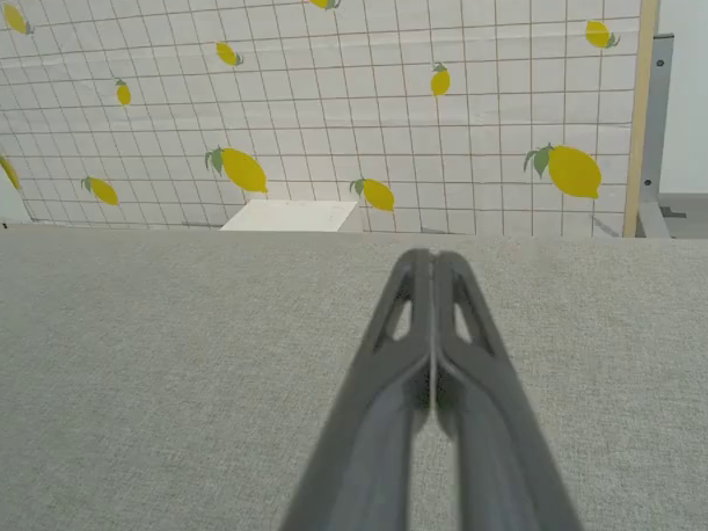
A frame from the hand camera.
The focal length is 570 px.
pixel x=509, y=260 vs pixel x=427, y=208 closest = Pixel x=509, y=260.
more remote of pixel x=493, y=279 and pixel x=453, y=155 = Pixel x=453, y=155.
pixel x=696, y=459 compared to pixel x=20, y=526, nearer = Pixel x=696, y=459.
